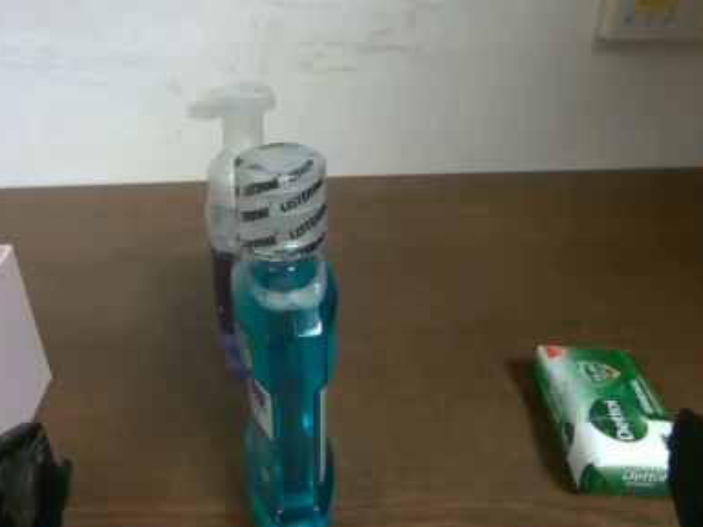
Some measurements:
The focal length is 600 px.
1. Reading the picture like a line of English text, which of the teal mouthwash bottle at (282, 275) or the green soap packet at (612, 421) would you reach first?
the teal mouthwash bottle
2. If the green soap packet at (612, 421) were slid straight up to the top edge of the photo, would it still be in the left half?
no
